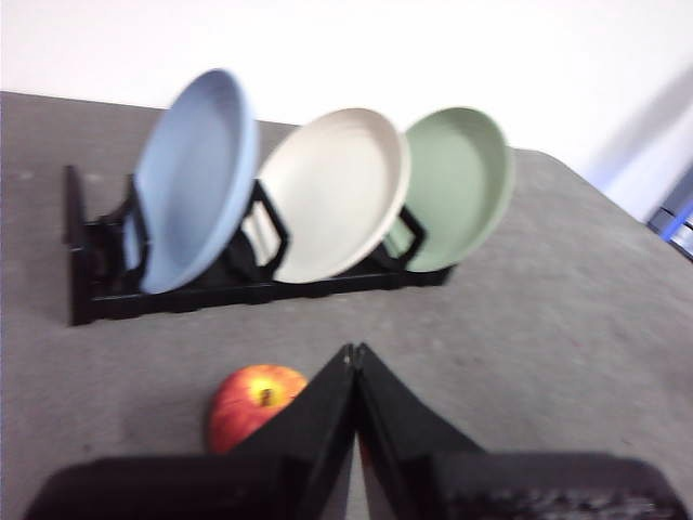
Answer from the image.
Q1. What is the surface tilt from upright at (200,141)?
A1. ~15 deg

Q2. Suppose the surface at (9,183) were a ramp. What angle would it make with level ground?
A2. ~0 deg

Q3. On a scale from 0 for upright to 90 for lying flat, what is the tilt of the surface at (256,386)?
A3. ~88 deg

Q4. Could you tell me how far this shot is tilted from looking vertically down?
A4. ~54 deg

